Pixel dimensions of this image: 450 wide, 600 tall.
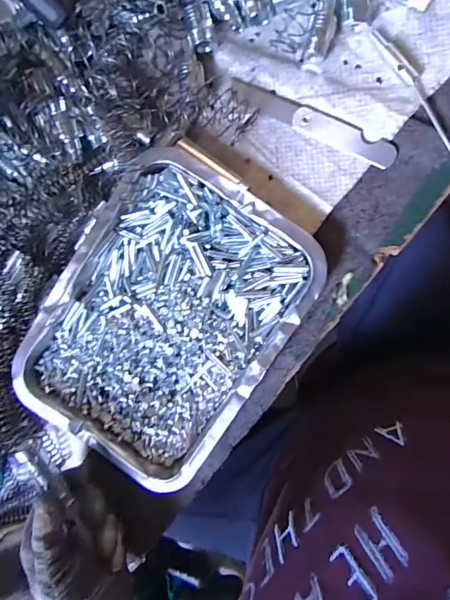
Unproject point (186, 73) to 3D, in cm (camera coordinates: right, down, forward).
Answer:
(-3.1, -18.6, 32.1)

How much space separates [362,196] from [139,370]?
9.75 inches

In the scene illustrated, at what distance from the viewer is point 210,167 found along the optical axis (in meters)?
0.32

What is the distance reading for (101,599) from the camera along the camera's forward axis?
14.11 inches

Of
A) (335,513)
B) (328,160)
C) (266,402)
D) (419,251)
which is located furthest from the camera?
(419,251)

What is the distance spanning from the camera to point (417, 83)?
0.975ft

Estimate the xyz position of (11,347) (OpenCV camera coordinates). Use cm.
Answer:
(-18.9, 4.1, 38.1)

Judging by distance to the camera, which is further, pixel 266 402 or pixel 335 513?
pixel 266 402

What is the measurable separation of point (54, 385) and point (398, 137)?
0.36m

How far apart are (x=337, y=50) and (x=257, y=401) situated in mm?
305

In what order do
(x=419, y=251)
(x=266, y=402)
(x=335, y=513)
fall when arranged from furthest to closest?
(x=419, y=251) > (x=266, y=402) > (x=335, y=513)

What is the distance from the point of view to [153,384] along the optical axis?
0.38m

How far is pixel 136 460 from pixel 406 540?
9.01 inches

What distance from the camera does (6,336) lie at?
383mm

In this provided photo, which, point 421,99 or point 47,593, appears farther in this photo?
point 47,593

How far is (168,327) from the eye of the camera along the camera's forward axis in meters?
0.36

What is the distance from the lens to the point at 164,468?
379 millimetres

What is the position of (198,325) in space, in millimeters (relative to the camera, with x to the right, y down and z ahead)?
(-22, 21, 349)

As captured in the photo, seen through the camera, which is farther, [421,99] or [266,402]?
[266,402]

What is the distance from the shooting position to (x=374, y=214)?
324mm

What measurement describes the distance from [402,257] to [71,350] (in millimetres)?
370

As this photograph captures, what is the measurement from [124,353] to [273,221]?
0.18 meters

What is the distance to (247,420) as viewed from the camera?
0.38 meters
